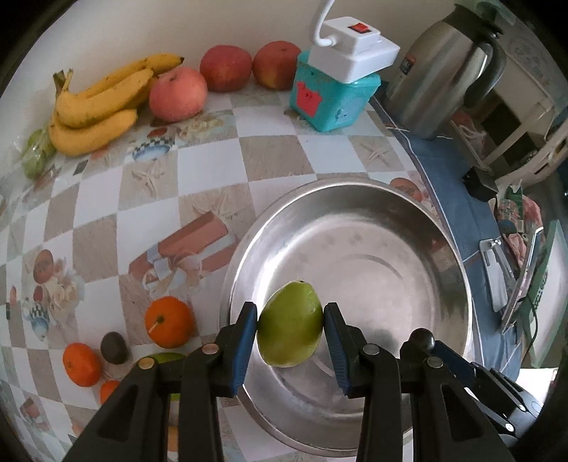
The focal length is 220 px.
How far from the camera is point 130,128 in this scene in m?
0.197

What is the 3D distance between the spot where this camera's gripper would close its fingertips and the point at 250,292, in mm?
37

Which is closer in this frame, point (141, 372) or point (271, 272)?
point (141, 372)

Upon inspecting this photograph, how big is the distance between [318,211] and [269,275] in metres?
0.067

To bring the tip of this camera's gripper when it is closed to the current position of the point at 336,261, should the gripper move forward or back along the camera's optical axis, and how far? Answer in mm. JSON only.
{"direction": "forward", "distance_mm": 59}

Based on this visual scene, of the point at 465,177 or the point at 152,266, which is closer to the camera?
the point at 152,266

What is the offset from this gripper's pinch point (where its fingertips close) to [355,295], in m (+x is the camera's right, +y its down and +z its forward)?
(0.060, 0.005, 0.053)

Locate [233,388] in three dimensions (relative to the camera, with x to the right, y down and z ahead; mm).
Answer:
(-19, 48, 64)

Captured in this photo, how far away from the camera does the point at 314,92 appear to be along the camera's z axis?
0.638 feet

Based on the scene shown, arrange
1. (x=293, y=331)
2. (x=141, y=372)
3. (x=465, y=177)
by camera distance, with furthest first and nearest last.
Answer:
1. (x=465, y=177)
2. (x=293, y=331)
3. (x=141, y=372)

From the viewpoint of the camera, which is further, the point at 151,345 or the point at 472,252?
the point at 472,252

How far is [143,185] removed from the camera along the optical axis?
0.580 ft

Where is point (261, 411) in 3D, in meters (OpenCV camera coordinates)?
(-0.017, 0.105, 0.114)

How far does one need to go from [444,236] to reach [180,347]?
0.867 feet

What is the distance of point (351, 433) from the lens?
12.7 cm

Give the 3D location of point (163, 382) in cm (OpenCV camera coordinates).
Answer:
(-4.7, 4.9, 6.1)

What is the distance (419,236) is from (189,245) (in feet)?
0.725

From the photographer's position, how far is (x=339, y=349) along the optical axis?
0.274 feet

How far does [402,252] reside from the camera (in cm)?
20.2

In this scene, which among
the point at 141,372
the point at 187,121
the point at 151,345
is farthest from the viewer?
the point at 187,121

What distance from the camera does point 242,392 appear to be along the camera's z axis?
116 mm

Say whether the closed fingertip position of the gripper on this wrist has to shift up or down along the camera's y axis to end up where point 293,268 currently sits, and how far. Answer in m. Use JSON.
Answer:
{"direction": "up", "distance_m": 0.020}

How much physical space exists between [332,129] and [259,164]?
111mm

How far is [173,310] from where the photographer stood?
0.426 feet

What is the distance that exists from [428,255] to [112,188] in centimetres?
34.3

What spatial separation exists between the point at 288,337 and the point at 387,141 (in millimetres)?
286

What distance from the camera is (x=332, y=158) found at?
0.741 feet
